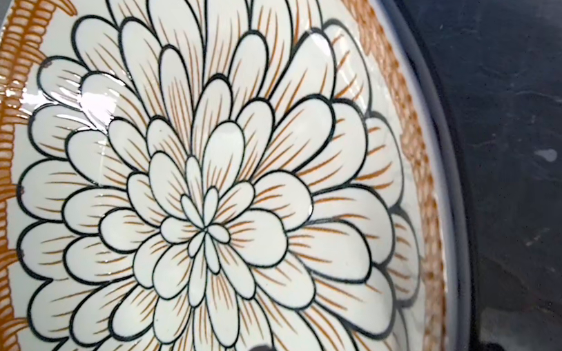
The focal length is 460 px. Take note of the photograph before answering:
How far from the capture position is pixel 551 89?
0.360 feet

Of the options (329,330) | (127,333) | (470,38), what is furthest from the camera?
(127,333)

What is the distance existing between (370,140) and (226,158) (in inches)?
2.29

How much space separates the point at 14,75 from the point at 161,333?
4.38 inches

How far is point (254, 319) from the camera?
0.544 ft

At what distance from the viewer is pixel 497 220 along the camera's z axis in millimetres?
123

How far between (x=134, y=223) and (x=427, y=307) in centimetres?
13.8

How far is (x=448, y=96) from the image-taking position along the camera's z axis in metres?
0.129

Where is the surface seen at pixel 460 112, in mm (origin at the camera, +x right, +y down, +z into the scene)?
(52, -17, 127)

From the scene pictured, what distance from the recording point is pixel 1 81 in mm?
208

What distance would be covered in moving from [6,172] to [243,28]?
0.123 meters

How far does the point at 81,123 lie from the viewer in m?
0.207

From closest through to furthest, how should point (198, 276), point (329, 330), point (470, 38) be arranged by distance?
point (470, 38)
point (329, 330)
point (198, 276)

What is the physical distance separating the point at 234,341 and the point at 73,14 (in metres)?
0.126

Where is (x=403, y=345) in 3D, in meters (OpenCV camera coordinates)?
(0.033, 0.042, 0.124)

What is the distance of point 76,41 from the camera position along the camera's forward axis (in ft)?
0.634

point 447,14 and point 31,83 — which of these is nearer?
point 447,14

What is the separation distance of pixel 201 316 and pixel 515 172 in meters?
0.120

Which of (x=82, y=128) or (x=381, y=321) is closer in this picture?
(x=381, y=321)

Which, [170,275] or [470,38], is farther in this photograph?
[170,275]

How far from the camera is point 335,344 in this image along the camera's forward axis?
141mm

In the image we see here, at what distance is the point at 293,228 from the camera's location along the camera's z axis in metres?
0.152

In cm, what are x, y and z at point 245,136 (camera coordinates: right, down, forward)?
(-1.1, -1.3, 16.0)
